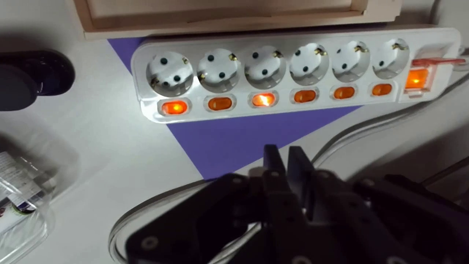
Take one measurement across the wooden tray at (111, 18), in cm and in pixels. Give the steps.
Real span ≈ 27.7 cm
Edge pixels: (77, 19), (394, 19)
Span in the image = 394 − 77 = 317 px
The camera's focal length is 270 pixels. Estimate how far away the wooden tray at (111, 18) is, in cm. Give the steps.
Distance = focal length × real span / span in the image = 270 × 27.7 / 317 = 23.6 cm
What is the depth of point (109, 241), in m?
0.347
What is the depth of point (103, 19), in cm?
23.2
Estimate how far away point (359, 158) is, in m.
0.366
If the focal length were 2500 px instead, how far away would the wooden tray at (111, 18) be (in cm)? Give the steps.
Distance = focal length × real span / span in the image = 2500 × 27.7 / 317 = 218.5 cm
